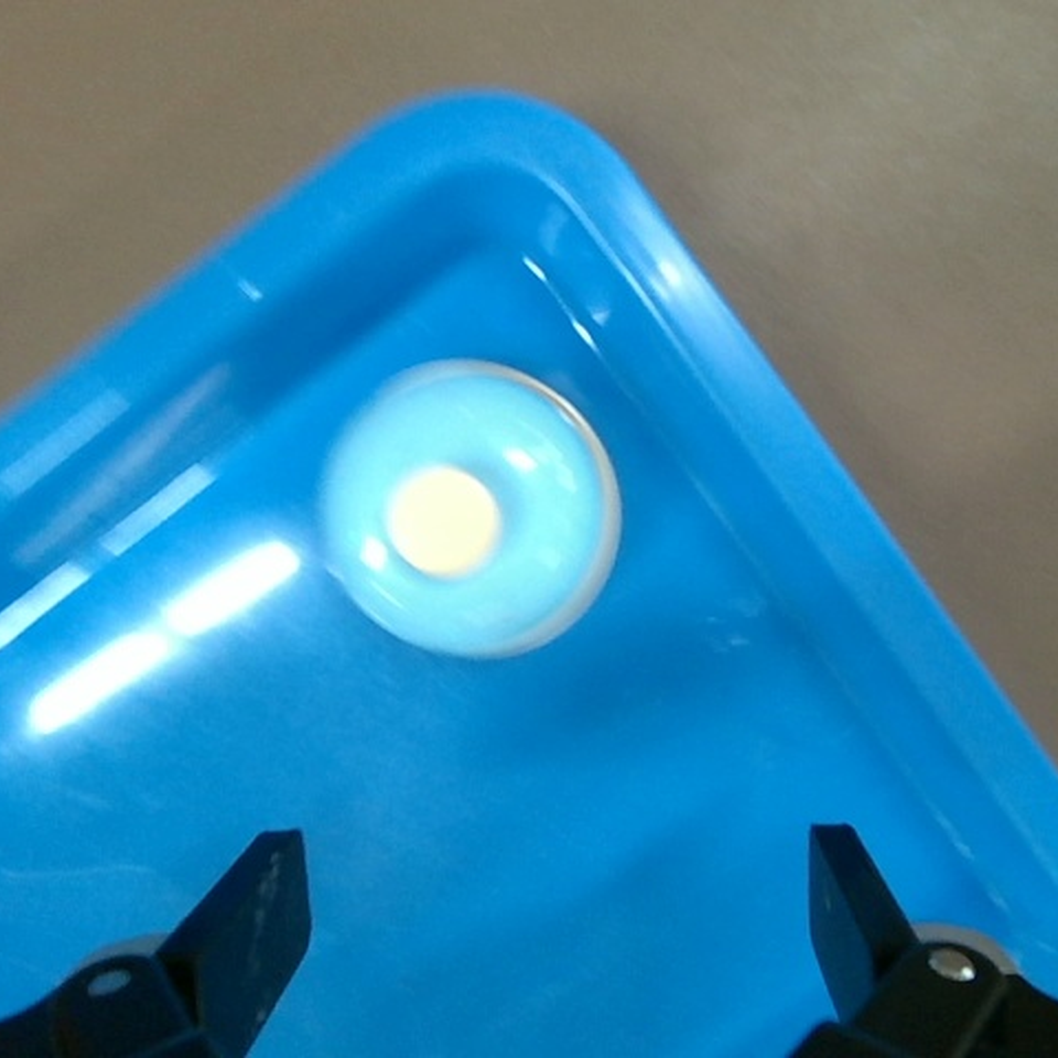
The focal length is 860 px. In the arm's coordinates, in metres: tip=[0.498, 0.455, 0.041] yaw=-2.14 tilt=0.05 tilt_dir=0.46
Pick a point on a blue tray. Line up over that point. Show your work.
Blue tray: at (556, 832)
Spot straight below the gripper: (573, 765)
Offset right in the image ≈ -0.005 m
Offset up in the image ≈ -0.016 m
Image right, in the arm's axes = (cos(yaw), sin(yaw)) = (cos(-2.14), sin(-2.14)) = (-0.539, -0.842)
Image up, in the arm's axes = (-sin(yaw), cos(yaw)) = (0.842, -0.539)
Move = offset right × image right + offset up × image up = -0.005 × (-0.539, -0.842) + (-0.016) × (0.842, -0.539) = (-0.011, 0.013) m
Goal = tip + move = (0.498, 0.455) + (-0.011, 0.013) = (0.487, 0.468) m
Length of the move = √((-0.011)² + 0.013²) = 0.017 m
Lined up before moving (within 0.02 m)? 0.017 < 0.02, so yes
